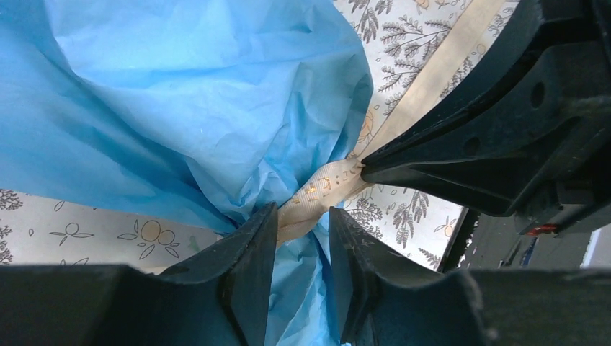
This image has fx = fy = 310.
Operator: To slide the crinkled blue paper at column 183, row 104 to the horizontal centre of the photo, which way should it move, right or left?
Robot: right
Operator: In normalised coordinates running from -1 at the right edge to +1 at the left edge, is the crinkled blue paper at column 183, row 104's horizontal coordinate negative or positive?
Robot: positive
